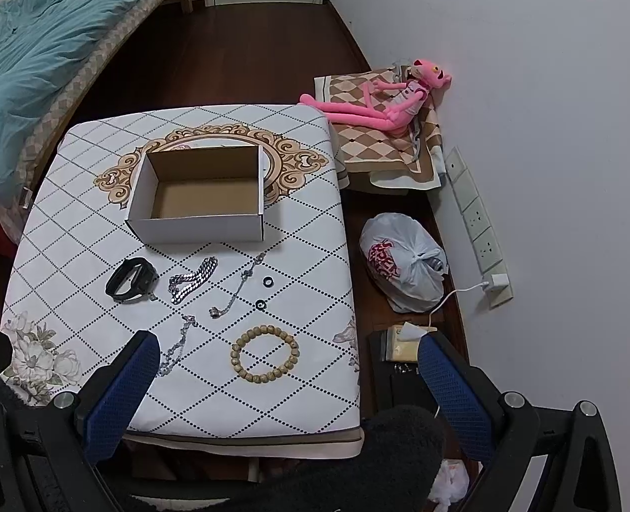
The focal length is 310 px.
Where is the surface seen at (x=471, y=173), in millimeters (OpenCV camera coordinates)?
(419, -212, 724)

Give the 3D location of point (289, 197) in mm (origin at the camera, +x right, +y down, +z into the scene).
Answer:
(-38, -89, 466)

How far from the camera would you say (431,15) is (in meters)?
0.715

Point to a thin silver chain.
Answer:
[176,346]

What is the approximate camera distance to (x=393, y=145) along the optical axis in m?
0.870

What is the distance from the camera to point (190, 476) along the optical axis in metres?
0.548

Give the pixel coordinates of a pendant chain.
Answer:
(239, 286)

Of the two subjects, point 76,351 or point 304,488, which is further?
point 76,351

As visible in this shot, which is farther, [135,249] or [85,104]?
[85,104]

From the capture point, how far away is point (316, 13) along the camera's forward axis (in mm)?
1785

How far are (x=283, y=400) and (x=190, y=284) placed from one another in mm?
192

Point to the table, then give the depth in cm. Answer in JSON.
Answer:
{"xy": [341, 416], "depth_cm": 34.1}

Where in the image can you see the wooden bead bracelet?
(265, 356)

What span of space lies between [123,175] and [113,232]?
11.6 centimetres

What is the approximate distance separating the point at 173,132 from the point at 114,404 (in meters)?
0.553

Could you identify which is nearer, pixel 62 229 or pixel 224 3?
pixel 62 229

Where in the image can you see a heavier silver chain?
(192, 281)

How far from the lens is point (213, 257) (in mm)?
404

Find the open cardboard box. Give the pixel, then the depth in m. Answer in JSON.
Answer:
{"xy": [196, 228], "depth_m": 0.374}

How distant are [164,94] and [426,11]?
1.193 metres

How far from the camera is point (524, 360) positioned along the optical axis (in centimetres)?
54.3

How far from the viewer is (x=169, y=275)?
388mm

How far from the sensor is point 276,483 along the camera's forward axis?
0.304 metres
